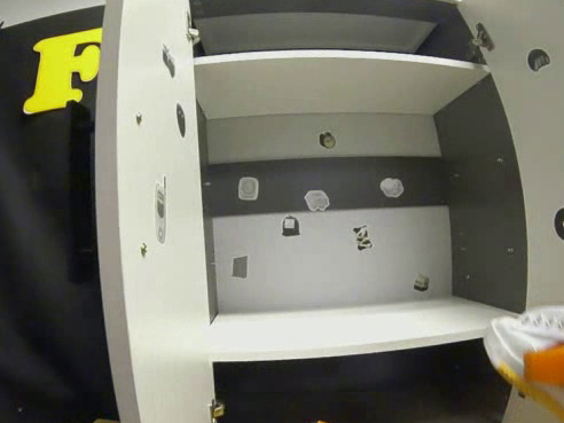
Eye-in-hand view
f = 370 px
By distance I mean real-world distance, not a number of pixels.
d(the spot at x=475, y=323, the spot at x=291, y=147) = 0.502 metres.
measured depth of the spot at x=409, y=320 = 0.538 metres.
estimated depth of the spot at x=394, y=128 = 0.758 metres.
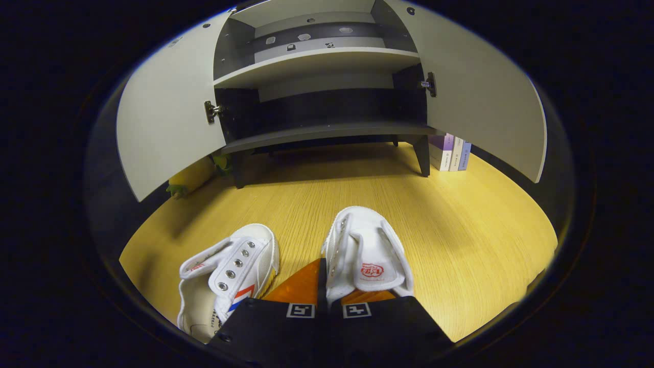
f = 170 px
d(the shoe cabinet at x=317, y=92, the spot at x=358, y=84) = 0.158 metres.
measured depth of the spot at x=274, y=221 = 0.279 metres.
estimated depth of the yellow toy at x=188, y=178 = 0.392 metres.
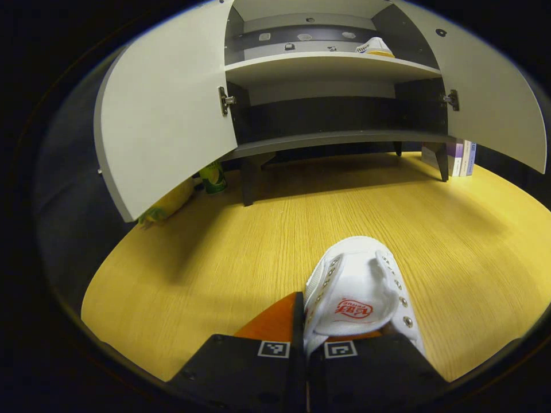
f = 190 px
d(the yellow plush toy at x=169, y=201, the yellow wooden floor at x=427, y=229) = 0.532 metres.
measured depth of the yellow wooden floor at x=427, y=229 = 0.199 metres.
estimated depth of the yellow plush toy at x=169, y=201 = 0.405 metres.
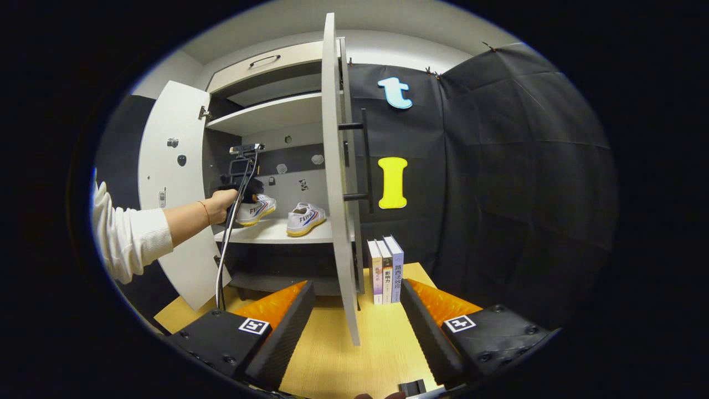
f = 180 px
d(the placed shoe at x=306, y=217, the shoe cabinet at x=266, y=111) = 0.421 metres.
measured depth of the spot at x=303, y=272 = 0.588 metres.
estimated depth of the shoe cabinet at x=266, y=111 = 0.448 metres.
